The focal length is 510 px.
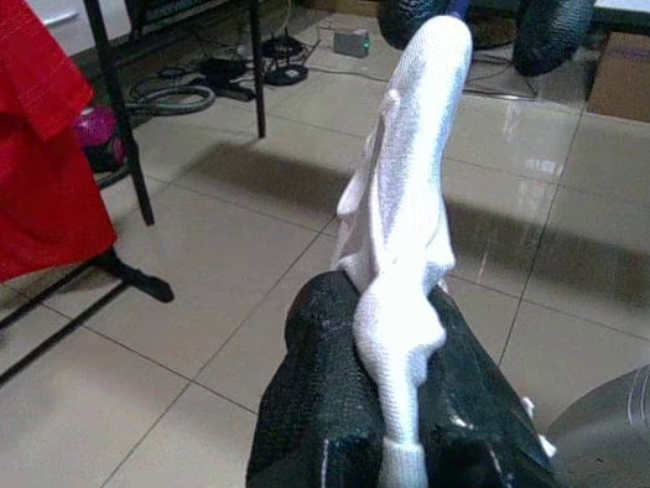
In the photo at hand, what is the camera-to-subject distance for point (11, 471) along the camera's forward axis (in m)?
0.872

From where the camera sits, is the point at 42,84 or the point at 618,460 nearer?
the point at 618,460

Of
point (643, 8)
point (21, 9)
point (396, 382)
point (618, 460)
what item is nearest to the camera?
point (396, 382)

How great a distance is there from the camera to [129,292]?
118.0 centimetres

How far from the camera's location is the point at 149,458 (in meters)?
0.884

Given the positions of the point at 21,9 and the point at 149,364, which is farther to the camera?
the point at 149,364

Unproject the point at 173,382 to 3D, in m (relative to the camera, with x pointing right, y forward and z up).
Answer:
(-0.303, 0.999, -0.278)

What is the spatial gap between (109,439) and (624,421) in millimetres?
840

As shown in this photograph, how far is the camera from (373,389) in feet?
0.200

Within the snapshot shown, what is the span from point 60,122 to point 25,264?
1.087 ft

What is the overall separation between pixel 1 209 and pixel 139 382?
0.414m

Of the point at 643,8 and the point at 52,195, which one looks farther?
the point at 52,195

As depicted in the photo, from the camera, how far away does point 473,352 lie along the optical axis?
0.066 meters

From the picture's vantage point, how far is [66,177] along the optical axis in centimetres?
95.8

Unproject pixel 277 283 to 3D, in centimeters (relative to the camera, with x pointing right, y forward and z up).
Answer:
(-11.3, 120.3, -9.6)

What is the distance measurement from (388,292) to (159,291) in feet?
3.803

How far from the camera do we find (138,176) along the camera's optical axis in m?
1.271

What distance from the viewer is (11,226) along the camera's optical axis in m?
0.959

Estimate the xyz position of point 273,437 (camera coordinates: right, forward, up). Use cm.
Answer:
(-0.6, 6.1, -2.4)

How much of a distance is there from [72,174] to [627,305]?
124.0cm

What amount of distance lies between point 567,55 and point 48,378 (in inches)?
44.13

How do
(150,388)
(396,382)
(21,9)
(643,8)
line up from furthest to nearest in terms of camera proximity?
(150,388) → (21,9) → (643,8) → (396,382)

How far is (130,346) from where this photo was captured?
106.5cm
